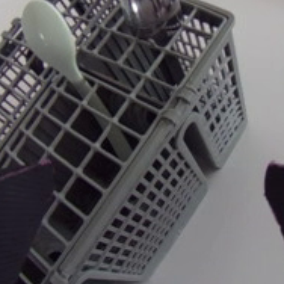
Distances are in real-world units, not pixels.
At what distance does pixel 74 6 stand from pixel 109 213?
5.49 inches

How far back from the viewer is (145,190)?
17.3 cm

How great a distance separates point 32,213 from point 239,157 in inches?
7.64

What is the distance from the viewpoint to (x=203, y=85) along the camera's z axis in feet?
0.573

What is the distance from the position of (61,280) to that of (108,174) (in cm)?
5.5

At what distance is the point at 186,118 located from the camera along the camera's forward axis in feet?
0.584

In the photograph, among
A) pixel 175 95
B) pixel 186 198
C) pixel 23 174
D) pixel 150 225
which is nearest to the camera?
pixel 23 174

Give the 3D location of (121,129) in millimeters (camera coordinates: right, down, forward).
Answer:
(-9, -6, 159)

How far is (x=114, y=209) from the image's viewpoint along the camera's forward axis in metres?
0.151

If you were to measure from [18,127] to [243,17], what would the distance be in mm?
238

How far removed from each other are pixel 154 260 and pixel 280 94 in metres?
0.163

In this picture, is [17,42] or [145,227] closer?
[145,227]

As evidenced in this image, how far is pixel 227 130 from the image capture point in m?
0.232

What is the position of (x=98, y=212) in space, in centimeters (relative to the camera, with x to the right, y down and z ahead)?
(-1.9, 3.1, 14.8)

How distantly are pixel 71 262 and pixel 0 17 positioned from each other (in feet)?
1.439

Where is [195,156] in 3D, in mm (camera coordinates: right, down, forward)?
(36, 10, 227)

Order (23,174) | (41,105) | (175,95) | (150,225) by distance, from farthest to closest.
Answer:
(150,225) > (41,105) > (175,95) > (23,174)

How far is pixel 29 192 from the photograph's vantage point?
0.091 m

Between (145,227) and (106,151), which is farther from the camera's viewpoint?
(145,227)

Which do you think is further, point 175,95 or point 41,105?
point 41,105

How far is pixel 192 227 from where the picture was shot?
0.810ft

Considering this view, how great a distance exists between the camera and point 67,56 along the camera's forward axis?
160 millimetres

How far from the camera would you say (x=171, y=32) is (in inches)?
6.71
